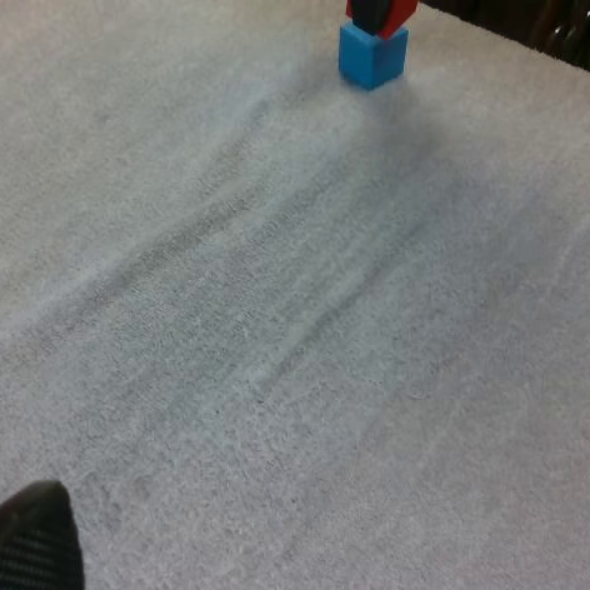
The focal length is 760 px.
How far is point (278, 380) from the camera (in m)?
0.46
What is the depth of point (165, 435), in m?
0.43
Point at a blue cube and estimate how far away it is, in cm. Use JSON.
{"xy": [371, 61], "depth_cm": 60.6}
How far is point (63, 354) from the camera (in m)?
0.47
